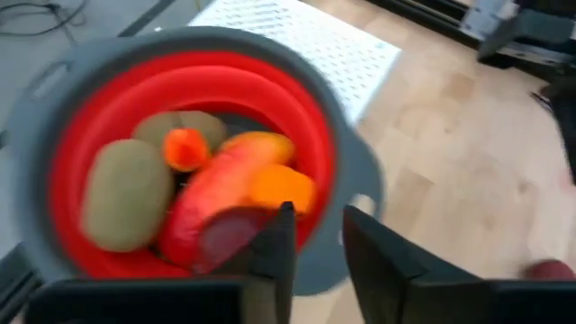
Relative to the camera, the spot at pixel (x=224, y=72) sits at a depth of 24 cm.
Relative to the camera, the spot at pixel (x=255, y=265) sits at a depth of 6 cm.
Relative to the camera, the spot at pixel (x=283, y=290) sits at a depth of 7 cm.
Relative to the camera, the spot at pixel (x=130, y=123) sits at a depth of 23 cm.
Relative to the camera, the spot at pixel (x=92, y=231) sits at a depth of 16 cm.
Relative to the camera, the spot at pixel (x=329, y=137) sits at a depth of 20 cm.
